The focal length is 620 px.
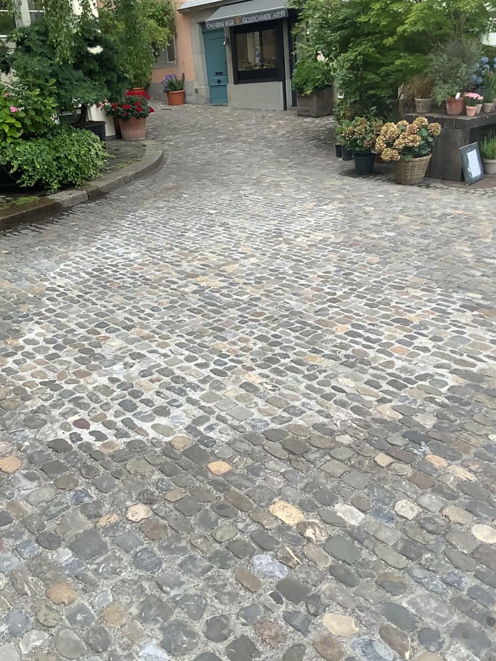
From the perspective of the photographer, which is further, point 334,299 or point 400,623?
point 334,299

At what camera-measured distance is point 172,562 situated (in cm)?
202

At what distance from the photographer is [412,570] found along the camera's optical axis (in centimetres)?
197

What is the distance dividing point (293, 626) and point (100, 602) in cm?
59

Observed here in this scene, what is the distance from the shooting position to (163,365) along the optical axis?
11.0 ft

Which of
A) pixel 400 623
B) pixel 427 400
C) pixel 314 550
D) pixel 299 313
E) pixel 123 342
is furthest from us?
pixel 299 313

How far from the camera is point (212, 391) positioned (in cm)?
307

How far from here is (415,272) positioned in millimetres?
4640

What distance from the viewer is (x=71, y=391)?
122 inches

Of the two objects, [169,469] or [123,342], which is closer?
[169,469]

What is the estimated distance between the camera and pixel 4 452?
2.63 meters

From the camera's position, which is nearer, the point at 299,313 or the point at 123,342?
the point at 123,342

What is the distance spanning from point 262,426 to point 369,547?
84cm

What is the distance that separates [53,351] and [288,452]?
1667mm

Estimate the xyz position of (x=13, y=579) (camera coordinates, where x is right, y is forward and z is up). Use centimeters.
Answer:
(-75, 196, -79)

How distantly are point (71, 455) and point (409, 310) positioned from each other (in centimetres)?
234

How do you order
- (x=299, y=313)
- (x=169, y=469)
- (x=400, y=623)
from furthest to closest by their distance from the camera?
(x=299, y=313) → (x=169, y=469) → (x=400, y=623)

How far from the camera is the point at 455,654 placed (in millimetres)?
1694

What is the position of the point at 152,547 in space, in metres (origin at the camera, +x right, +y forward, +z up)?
(-0.32, 2.08, -0.73)

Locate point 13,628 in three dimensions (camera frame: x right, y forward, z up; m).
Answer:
(-0.68, 1.79, -0.87)

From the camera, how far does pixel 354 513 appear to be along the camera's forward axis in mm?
2223

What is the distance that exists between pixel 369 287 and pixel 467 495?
7.44 ft

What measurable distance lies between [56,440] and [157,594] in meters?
1.02
